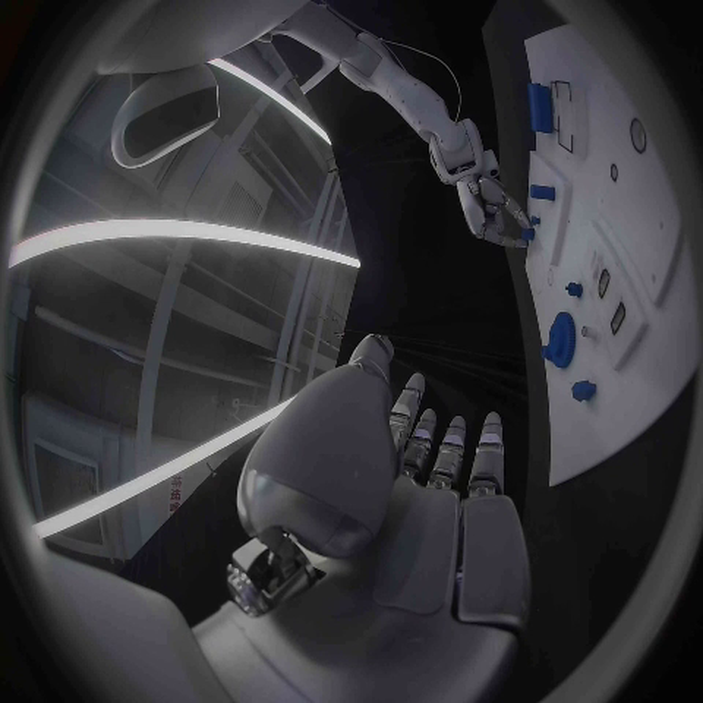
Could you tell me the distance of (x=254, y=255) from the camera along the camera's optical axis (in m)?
2.254

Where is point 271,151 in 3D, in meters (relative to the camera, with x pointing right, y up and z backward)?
(-1.269, 2.452, -2.306)

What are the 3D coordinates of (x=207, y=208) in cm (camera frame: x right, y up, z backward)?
(-172.4, 134.9, -172.9)

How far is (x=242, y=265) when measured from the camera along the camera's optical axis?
84.41 inches

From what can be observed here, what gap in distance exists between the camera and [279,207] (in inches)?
102.69

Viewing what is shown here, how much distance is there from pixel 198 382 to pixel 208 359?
0.283 m

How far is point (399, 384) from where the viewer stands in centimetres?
99.0

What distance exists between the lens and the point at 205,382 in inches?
78.03

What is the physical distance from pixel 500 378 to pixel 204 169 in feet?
10.606

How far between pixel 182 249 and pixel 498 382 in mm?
2528

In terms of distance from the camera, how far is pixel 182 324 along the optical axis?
5.378ft

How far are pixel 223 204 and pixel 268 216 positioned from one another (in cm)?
71.9

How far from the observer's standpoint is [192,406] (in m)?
1.854

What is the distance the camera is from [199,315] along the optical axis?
1652 mm

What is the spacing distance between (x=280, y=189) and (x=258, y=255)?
1034 mm

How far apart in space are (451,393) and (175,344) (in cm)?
243.5

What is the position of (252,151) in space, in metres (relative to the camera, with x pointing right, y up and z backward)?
(-1.464, 2.306, -2.089)

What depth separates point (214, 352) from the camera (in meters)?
1.958
